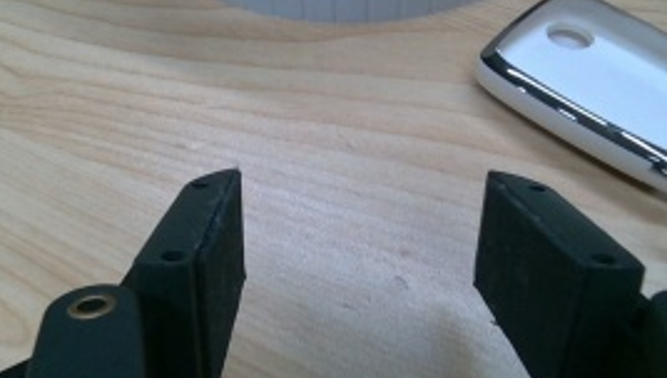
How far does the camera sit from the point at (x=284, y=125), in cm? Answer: about 15.3 cm
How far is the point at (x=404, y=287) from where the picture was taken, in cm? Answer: about 12.6 cm
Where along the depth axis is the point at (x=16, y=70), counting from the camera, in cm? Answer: about 16.9 cm
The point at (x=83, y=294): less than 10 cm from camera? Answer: yes
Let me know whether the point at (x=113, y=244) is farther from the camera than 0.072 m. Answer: yes
